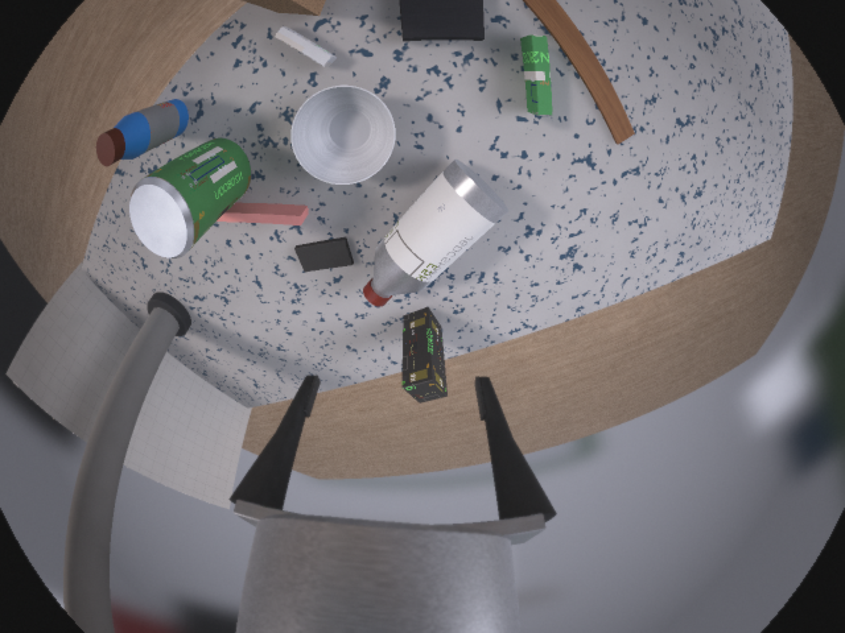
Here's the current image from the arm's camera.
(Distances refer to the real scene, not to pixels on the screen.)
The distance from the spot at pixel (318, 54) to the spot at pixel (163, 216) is 7 inches.
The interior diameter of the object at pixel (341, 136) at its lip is 3 inches.
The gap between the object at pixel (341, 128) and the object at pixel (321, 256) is 3 inches.
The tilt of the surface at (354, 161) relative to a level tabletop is 50°.
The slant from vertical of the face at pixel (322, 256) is 90°.
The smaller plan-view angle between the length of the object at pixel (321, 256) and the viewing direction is 85°.
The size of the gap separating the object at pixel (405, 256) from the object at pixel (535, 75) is 3 inches.
